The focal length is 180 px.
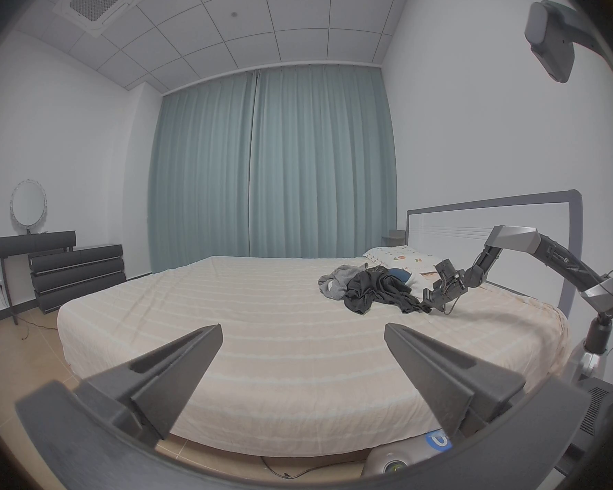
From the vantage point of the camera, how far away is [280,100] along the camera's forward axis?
5.906 ft

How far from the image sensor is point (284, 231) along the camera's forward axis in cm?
197.5

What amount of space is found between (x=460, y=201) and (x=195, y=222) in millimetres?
2630

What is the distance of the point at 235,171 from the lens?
1.922m

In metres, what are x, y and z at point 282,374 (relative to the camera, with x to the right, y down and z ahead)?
(-0.050, 0.276, 0.330)

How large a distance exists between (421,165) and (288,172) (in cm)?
135.6

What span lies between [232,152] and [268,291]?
1864mm

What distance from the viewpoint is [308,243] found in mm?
1976

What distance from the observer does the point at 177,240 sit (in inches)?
80.84

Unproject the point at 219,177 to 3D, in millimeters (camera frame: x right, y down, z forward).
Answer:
(-1055, -812, 1939)

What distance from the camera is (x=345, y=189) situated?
190.1 centimetres

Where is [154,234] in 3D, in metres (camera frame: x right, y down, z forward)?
(-2.169, -0.132, 2.059)

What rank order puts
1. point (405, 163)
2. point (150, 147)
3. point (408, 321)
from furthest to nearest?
point (150, 147), point (405, 163), point (408, 321)

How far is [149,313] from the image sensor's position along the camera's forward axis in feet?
1.604

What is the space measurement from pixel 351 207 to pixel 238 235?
1338 mm

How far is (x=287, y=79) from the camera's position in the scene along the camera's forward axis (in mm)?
1759

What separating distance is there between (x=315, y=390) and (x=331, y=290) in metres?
0.470

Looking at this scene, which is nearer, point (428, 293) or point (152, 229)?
point (428, 293)

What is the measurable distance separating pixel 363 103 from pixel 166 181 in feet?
9.099

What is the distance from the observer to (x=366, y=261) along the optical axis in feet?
4.764

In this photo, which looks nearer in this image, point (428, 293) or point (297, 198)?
point (428, 293)

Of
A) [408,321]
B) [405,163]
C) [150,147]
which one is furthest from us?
[150,147]
